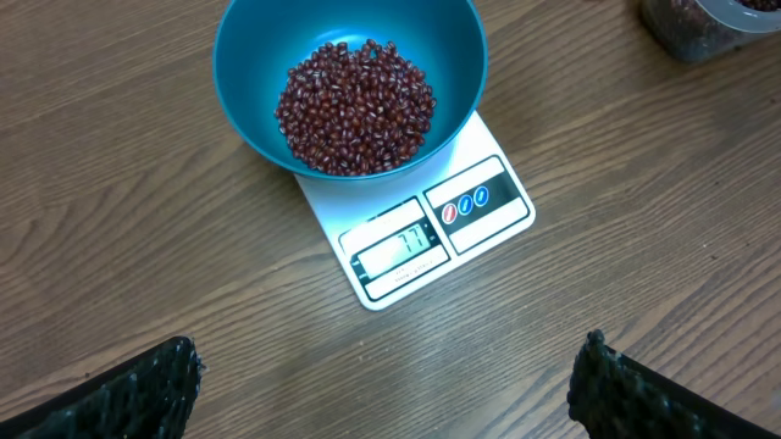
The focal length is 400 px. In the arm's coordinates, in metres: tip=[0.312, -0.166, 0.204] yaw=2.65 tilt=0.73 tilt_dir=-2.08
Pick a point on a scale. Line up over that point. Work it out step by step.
Scale: pixel (500, 173)
Spot straight below the gripper: (384, 341)
Error right in the picture ≈ 0.089 m
Error up in the picture ≈ 0.127 m
Picture right, in the arm's axes = (cos(yaw), sin(yaw)) = (cos(2.65), sin(2.65)) = (-0.882, 0.472)
Picture up, in the arm's axes = (-sin(yaw), cos(yaw)) = (-0.472, -0.882)
Move = error right · picture right + error up · picture up = 0.089 · (-0.882, 0.472) + 0.127 · (-0.472, -0.882) = (-0.138, -0.070) m
Target = tip + move = (0.312, -0.166) + (-0.138, -0.070) = (0.174, -0.236) m
Length of the move = √((-0.138)² + (-0.070)²) = 0.155 m
Lined up to begin with (within 0.02 m)? 0.155 ≥ 0.02, so no
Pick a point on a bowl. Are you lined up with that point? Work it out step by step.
Bowl: pixel (350, 49)
Spot straight below the gripper: (384, 341)
Error right in the picture ≈ -0.030 m
Error up in the picture ≈ 0.222 m
Picture right, in the arm's axes = (cos(yaw), sin(yaw)) = (cos(2.65), sin(2.65)) = (-0.882, 0.472)
Picture up, in the arm's axes = (-sin(yaw), cos(yaw)) = (-0.472, -0.882)
Move = error right · picture right + error up · picture up = -0.030 · (-0.882, 0.472) + 0.222 · (-0.472, -0.882) = (-0.078, -0.210) m
Target = tip + move = (0.312, -0.166) + (-0.078, -0.210) = (0.234, -0.376) m
Length of the move = √((-0.078)² + (-0.210)²) = 0.224 m
Lined up (within 0.02 m)? 0.224 ≥ 0.02, so no
